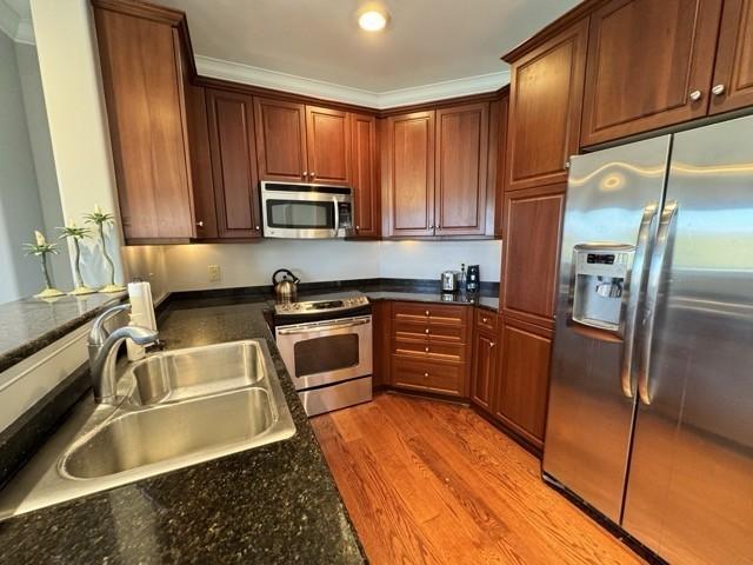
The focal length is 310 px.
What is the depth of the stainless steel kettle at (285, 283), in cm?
251.4
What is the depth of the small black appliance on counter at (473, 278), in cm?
277.9
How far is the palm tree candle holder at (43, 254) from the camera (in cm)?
123.6
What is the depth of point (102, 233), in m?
1.408
